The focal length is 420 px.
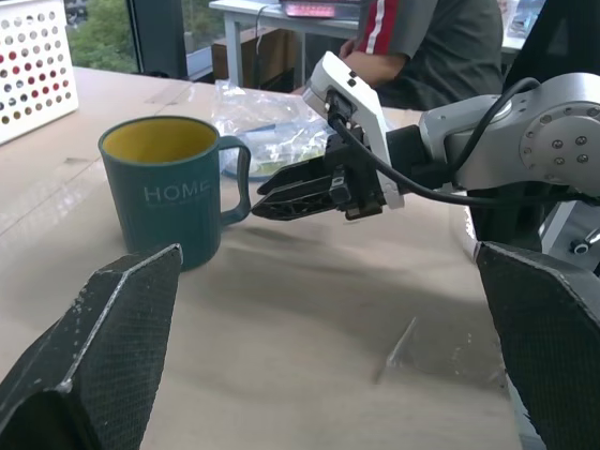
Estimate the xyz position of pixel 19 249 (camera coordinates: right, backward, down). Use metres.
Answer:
(-0.217, -0.319, 0.019)

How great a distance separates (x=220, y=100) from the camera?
0.576 metres

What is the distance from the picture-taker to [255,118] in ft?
1.745

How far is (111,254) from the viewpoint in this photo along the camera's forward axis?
0.320 m

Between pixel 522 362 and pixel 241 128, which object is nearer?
pixel 522 362

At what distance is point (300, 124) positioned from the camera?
20.38 inches

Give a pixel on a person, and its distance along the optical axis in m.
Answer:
(431, 27), 0.957 m

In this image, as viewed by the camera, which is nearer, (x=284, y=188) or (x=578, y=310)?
(x=578, y=310)

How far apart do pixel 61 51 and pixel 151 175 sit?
1.079 ft

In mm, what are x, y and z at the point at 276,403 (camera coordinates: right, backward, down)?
(-13, -231, 99)

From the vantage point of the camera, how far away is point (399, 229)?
0.364m

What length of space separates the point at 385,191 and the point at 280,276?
0.098 metres

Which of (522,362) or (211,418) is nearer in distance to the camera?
(522,362)

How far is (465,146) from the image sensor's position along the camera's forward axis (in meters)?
0.265

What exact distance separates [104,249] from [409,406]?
0.808 feet

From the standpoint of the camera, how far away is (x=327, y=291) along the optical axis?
301 mm

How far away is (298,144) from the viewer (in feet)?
1.561

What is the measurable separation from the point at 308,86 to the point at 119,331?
0.238 m
